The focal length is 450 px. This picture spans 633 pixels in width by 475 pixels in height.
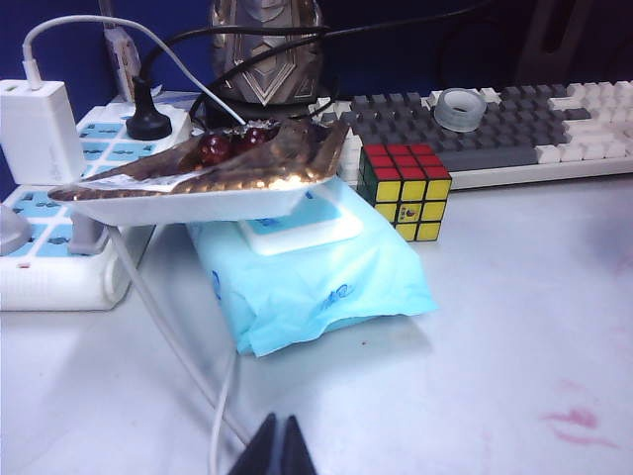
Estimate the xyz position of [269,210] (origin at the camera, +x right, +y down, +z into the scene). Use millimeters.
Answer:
(-27, -14, 217)

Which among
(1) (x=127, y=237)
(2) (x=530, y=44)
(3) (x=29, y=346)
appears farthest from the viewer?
(2) (x=530, y=44)

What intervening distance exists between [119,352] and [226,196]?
0.122 m

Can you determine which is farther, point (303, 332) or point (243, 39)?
point (243, 39)

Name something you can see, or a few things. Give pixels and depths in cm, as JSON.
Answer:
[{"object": "tissue pack", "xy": [316, 282], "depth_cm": 24.9}, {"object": "cherry juice", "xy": [584, 419], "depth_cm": 23.4}]

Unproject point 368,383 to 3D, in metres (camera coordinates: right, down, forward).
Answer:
(0.024, 0.079, 0.246)

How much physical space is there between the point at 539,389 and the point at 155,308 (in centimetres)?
22.3

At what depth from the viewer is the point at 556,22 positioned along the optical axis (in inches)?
19.95

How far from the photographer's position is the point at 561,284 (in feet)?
1.032

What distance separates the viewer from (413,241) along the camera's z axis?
13.70 inches

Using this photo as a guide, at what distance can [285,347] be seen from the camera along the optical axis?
264 millimetres

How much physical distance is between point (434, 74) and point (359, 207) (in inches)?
15.03

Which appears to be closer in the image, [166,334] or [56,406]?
[56,406]

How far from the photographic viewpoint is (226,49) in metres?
0.446

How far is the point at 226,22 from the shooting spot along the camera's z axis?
0.428 m

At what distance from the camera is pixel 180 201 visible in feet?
0.687

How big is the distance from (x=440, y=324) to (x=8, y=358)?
0.252 metres

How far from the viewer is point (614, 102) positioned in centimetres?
45.7
